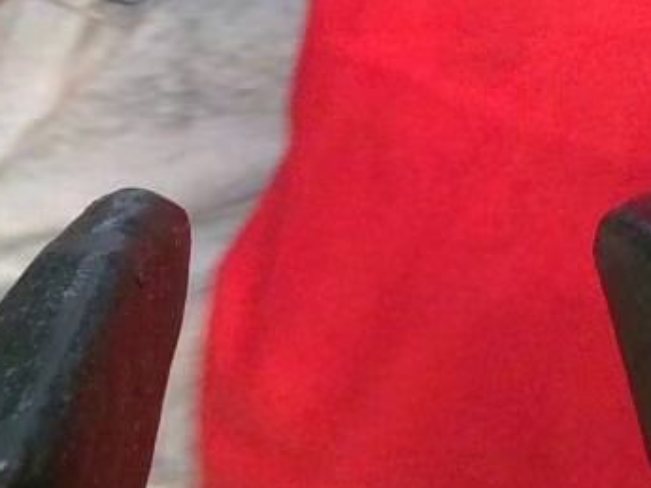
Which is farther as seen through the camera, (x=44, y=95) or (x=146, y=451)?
(x=44, y=95)

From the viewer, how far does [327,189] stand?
31.8 cm

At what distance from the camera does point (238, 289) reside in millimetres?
382

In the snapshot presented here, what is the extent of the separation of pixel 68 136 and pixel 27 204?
3.49 inches

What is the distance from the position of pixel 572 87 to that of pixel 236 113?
598 millimetres

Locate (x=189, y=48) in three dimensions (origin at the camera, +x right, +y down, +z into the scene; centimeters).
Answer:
(-15.8, -22.8, 86.8)

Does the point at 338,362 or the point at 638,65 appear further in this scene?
the point at 338,362

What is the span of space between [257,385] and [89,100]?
57.8cm

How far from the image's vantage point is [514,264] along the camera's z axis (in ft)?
0.875

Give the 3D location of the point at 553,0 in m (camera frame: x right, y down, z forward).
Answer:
(0.078, -0.083, 0.252)

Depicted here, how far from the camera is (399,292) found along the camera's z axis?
296 mm

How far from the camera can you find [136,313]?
0.080 meters

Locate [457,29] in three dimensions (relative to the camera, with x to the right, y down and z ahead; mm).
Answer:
(48, -79, 270)

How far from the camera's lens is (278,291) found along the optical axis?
13.71 inches

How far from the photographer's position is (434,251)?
284 mm

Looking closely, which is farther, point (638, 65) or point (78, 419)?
point (638, 65)

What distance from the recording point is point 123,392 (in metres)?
0.076

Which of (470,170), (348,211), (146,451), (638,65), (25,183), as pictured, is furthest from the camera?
(25,183)

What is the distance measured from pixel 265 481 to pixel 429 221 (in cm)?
16.5

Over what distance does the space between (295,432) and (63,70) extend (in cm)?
65.8

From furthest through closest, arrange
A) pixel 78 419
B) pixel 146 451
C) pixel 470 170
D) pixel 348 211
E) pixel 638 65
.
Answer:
pixel 348 211
pixel 470 170
pixel 638 65
pixel 146 451
pixel 78 419

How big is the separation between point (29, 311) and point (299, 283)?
0.267 meters

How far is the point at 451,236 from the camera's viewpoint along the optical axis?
0.279 m
